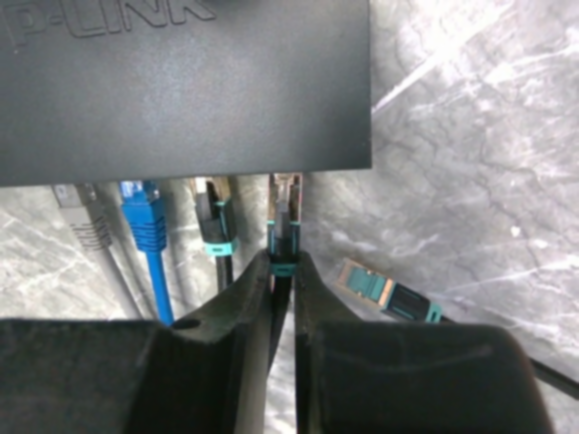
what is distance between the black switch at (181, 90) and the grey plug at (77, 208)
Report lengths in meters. 0.072 m
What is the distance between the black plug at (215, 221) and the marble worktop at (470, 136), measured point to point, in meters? 0.095 m
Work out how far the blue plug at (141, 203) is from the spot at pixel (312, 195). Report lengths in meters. 0.065 m
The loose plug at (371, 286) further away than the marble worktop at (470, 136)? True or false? True
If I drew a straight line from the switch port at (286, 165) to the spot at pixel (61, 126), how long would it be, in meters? 0.074 m
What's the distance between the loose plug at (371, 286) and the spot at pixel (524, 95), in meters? 0.084 m
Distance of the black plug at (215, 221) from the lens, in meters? 0.133 m
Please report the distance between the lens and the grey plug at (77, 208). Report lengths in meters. 0.140 m
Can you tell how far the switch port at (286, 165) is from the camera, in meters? 0.108 m
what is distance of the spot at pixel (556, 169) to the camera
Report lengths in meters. 0.120 m
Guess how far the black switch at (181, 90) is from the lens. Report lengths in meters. 0.104 m
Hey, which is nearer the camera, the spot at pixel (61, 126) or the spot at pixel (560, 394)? The spot at pixel (61, 126)
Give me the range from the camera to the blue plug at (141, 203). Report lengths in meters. 0.133 m
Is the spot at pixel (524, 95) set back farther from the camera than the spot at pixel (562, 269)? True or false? False
